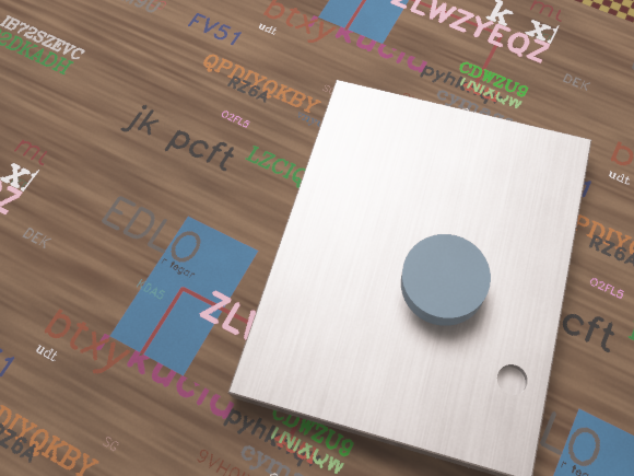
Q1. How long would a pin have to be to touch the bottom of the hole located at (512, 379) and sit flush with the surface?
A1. 4 millimetres.

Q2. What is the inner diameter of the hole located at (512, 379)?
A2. 10 millimetres.

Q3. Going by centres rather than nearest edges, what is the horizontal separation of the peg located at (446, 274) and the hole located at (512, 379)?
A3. 40 millimetres.

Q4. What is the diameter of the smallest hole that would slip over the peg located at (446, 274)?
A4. 31 millimetres.

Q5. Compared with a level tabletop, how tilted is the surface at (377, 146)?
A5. 0°.

